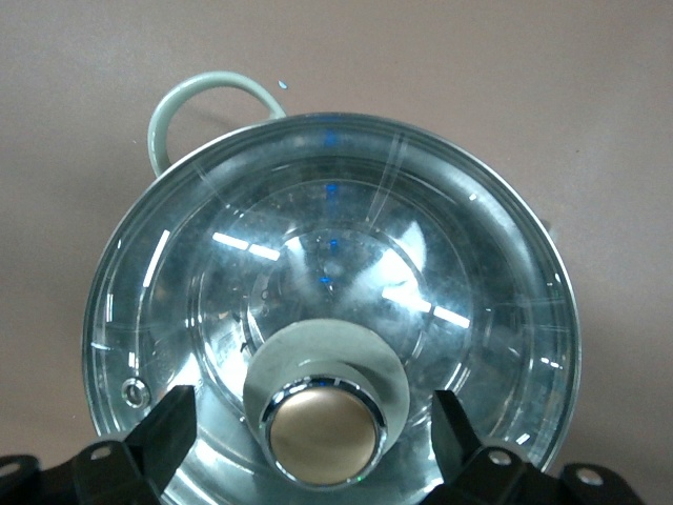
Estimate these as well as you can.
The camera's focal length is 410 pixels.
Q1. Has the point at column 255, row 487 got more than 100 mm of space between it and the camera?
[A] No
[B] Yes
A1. B

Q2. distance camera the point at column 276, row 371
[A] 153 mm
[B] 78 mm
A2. A

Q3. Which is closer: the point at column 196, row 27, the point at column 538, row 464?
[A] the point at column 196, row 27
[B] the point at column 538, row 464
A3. B

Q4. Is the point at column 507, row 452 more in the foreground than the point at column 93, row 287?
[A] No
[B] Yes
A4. B

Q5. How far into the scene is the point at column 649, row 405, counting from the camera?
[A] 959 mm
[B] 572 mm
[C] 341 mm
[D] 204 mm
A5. C

